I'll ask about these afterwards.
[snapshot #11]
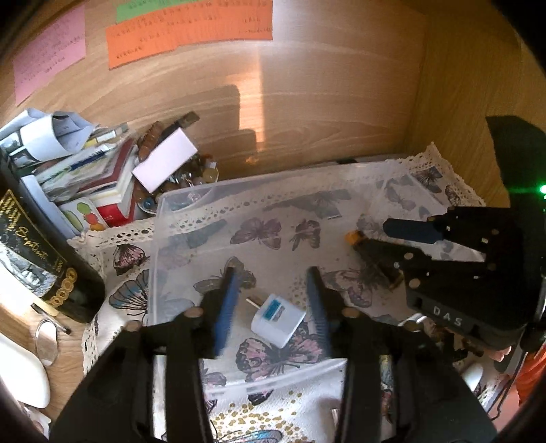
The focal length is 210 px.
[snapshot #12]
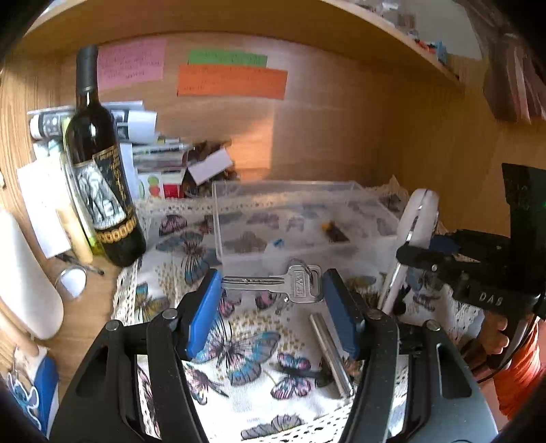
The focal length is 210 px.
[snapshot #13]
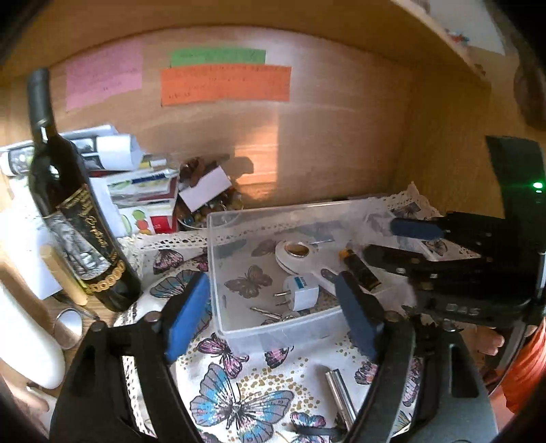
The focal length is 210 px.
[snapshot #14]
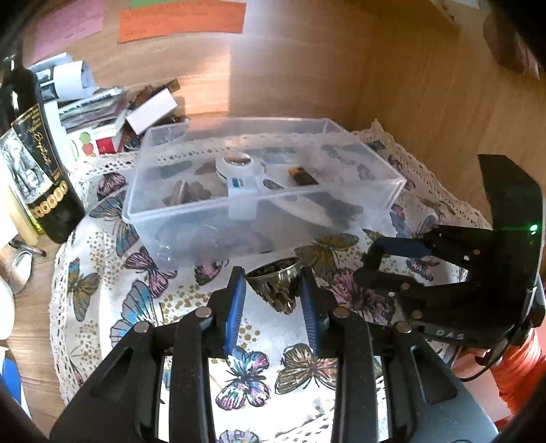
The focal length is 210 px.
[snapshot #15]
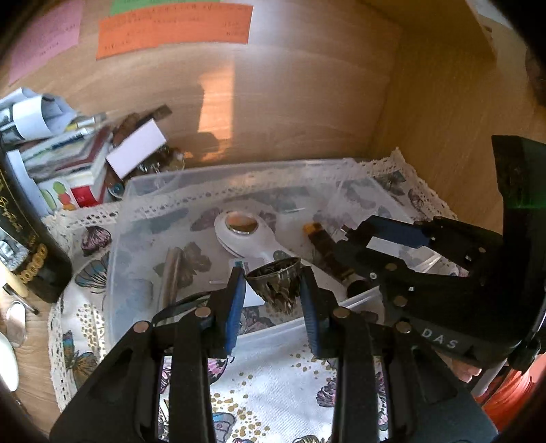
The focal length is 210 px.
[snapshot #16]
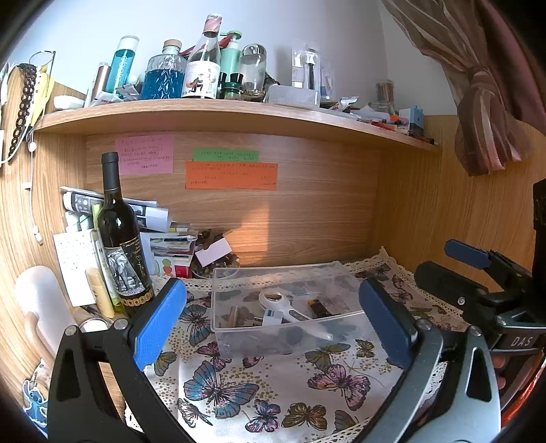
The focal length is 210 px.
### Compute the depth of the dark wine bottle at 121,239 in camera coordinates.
239 mm

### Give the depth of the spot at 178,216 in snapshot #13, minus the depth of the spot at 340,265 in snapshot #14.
89 mm

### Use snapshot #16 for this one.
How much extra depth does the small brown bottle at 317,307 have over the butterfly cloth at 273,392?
165 mm

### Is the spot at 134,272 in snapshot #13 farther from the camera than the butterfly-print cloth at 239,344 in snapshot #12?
yes

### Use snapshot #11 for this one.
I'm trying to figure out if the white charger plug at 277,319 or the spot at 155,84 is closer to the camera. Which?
the white charger plug at 277,319

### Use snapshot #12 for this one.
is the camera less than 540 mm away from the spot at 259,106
yes

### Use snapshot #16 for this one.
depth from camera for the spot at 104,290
263 mm

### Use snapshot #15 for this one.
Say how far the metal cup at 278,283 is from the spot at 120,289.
155 mm

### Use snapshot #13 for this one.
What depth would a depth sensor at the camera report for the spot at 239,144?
332 mm

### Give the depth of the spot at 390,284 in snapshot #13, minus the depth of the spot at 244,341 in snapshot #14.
122 mm

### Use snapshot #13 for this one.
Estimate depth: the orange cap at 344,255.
291 mm

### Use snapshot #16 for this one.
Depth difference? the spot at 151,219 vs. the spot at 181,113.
90 mm

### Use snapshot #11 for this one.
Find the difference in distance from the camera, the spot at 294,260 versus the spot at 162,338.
135 mm

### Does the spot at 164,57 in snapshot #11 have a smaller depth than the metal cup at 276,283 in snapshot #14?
no

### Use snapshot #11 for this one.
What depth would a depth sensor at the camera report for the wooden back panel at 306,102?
273 mm

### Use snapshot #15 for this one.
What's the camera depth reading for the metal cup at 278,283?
114 mm

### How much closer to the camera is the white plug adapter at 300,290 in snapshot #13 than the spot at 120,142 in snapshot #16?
138 mm

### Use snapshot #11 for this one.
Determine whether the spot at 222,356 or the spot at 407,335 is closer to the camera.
the spot at 407,335

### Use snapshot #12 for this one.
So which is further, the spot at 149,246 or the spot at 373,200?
the spot at 373,200

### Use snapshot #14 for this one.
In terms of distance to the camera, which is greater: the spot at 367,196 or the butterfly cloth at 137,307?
the spot at 367,196

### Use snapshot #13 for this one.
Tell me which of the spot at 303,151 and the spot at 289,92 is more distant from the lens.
the spot at 303,151

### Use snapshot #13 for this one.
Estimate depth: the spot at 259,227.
333 mm

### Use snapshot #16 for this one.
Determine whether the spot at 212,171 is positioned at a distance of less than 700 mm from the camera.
yes

